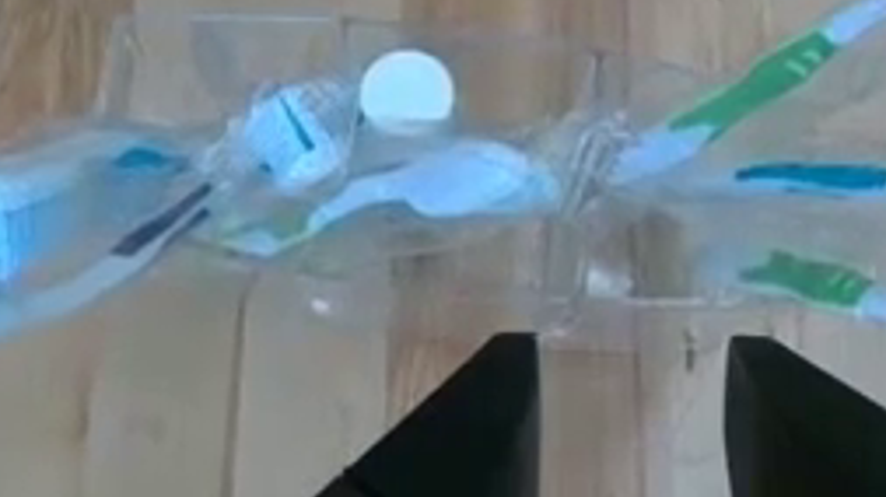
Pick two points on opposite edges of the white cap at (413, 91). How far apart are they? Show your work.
Actual size ≈ 2.2 cm
Edge pixels: (362, 91), (453, 91)
Size in the image = 453 − 362 = 91 px
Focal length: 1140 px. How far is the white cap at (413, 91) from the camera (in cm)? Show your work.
Distance from the camera = focal length × actual size ÷ size in the image = 1140 × 2.2 ÷ 91 = 27.6 cm
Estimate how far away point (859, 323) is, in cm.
36.1
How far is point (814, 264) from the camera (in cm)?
26.5
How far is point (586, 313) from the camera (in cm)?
35.3
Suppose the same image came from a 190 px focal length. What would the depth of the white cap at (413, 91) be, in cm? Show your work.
Distance from the camera = focal length × actual size ÷ size in the image = 190 × 2.2 ÷ 91 = 4.6 cm
